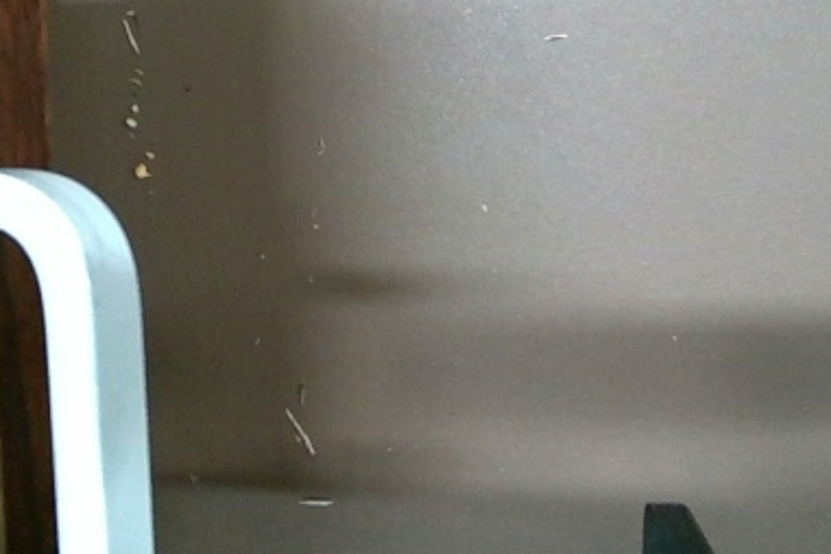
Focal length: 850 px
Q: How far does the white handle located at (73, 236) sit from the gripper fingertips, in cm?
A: 8.8
